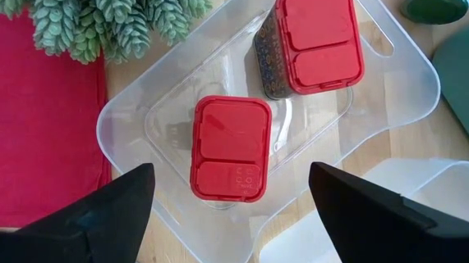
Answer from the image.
the red paprika tin @ (x=231, y=135) depth (from camera) ... 16.5 cm.
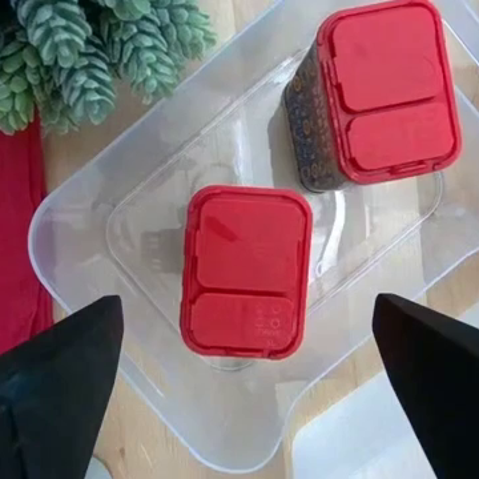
the red paprika tin @ (x=246, y=241) depth (from camera) ... 16.5 cm.
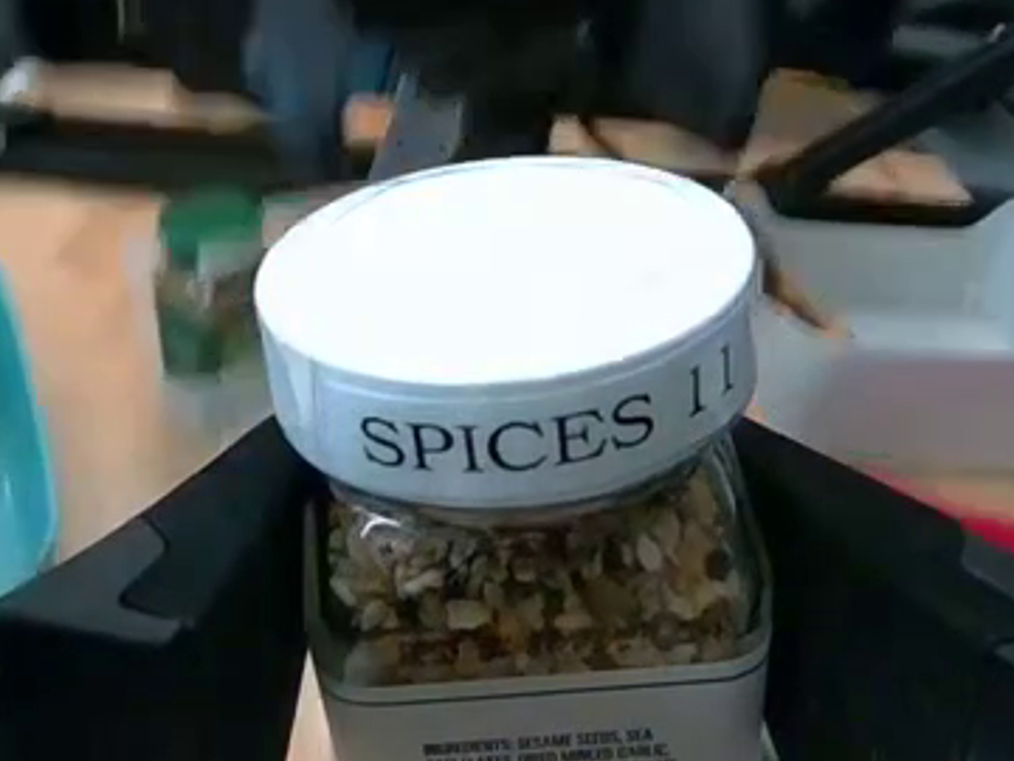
the white-capped jar @ (x=505, y=297) depth (from camera) ... 7.5 cm.
